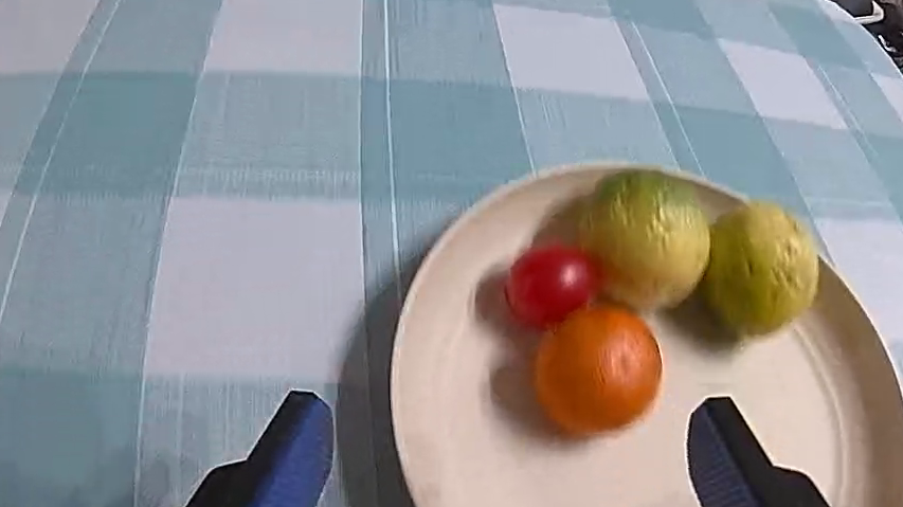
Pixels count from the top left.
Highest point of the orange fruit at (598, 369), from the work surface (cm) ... 3.9
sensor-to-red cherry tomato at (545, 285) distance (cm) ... 21.0
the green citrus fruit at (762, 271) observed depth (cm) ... 22.0
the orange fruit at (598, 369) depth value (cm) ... 18.9
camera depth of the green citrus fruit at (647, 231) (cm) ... 21.5
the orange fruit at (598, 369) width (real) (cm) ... 4.1
